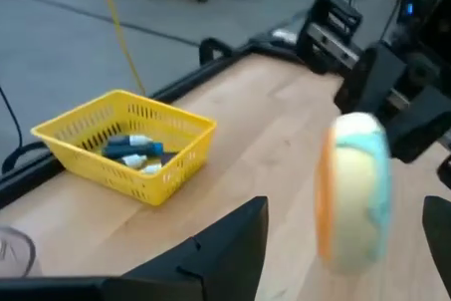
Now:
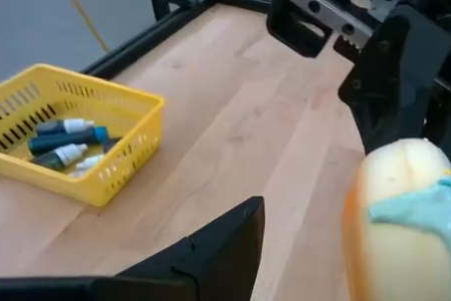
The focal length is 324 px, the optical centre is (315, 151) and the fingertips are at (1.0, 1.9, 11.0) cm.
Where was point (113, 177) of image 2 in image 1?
[169, 183]
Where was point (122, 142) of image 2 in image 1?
[179, 155]
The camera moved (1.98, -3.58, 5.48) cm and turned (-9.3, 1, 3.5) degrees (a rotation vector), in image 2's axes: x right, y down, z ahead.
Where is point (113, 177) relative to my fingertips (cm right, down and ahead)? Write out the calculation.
Match in image 1: (169, 183)
Lens distortion: small
With the camera's turn undone = (169, 183) rotated by (9.3, -1, -3.5) degrees = (164, 139)
Shift in x = 164 − 113 = 51 px
Pixels from centre = 164 − 315 = -151 px
Depth = (focal length × move right − pixels from centre × move ahead) / shift = (324 × 1.98 − (-151) × 5.48) / 51 = (641.52 − (-827.48)) / 51 = 1469 / 51 = 28.8 cm
Right of the camera ≈ -18.1 cm
Down from the camera ≈ 2.4 cm
Offset = (right, down, depth) − fingertips = (-18.1, 2.4, 28.8) − (1.0, 1.9, 11.0) = (-19.1, 0.5, 17.8) cm
Is that point where the fingertips would close? no
